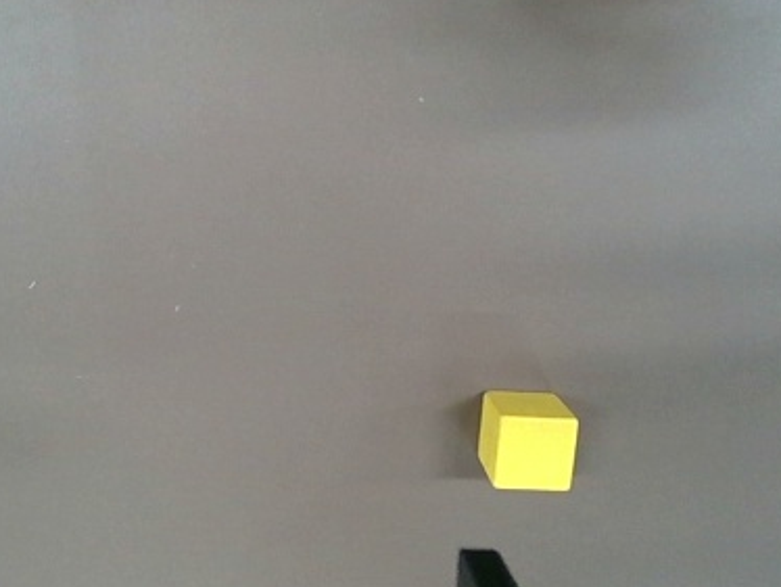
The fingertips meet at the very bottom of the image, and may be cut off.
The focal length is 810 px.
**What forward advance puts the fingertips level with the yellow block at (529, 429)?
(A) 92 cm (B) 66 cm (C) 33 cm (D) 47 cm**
(C)

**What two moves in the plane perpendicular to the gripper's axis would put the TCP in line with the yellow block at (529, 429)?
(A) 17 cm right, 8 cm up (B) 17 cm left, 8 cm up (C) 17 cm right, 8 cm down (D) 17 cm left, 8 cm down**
(C)

